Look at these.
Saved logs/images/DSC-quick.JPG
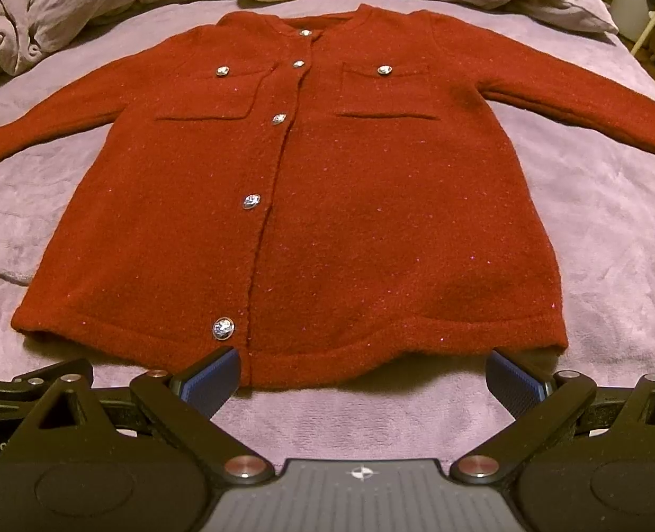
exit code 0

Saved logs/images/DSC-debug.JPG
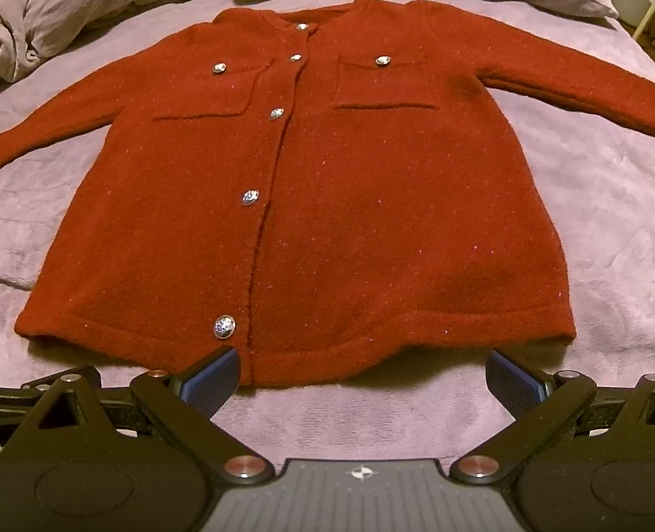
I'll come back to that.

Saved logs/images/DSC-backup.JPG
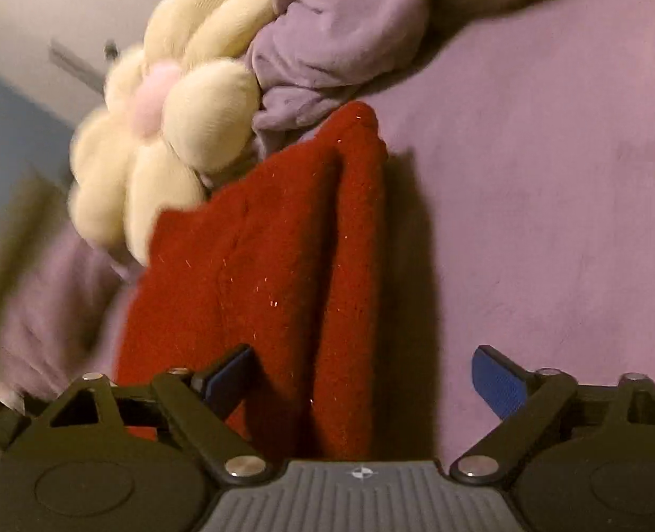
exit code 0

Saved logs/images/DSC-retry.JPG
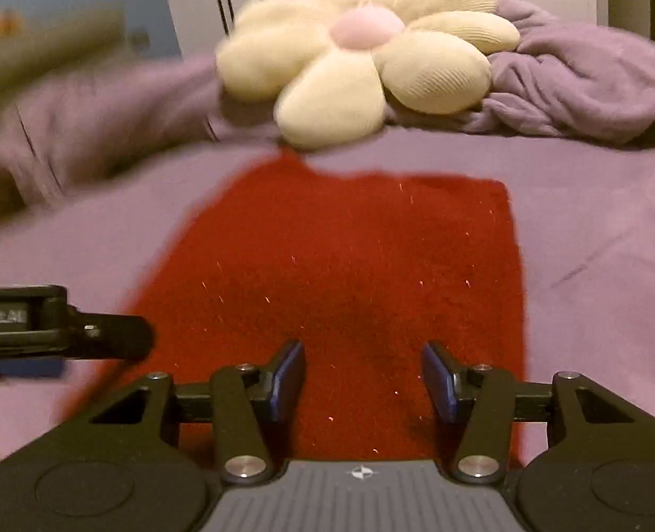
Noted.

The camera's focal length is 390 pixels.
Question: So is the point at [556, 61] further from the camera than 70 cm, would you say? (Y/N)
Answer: N.

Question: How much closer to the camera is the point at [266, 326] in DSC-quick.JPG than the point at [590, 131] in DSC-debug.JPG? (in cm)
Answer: 6.2 cm.

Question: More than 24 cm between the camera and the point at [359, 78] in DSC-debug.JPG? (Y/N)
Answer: Y.

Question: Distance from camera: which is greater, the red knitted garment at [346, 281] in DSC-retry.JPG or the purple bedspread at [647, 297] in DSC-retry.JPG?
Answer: The purple bedspread.

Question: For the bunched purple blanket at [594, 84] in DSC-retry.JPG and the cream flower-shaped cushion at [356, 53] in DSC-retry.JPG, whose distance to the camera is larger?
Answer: The cream flower-shaped cushion.

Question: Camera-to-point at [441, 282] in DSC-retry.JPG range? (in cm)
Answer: 18.0 cm.

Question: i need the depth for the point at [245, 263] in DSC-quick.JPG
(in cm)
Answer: 29.4 cm.

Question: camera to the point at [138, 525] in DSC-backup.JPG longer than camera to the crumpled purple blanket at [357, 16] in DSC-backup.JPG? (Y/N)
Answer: N.

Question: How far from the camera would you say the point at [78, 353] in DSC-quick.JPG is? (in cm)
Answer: 29.2 cm.

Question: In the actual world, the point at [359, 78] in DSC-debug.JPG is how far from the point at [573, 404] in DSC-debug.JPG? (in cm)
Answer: 41.9 cm.

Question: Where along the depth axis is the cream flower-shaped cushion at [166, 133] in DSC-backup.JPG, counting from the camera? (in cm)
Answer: 49.4 cm.

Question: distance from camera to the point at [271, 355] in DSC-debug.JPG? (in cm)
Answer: 26.8 cm.

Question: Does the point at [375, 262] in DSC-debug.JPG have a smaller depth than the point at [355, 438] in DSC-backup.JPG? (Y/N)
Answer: N.

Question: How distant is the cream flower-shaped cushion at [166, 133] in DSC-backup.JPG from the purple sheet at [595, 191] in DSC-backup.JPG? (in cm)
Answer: 51.3 cm.

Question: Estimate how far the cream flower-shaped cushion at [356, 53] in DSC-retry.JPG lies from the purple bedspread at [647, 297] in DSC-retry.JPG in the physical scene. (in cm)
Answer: 54.5 cm.

